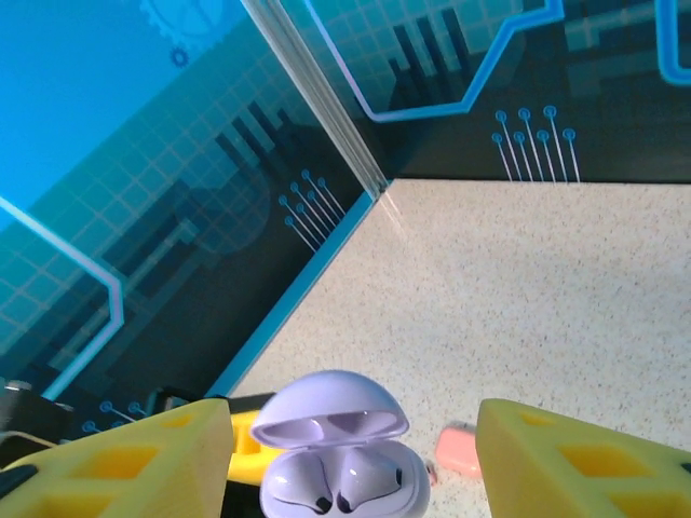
horizontal and vertical fingertip correction for the case at (346,475)	2 mm to the left, 30 mm down
TCP approach distance the case at (346,475)	9 mm
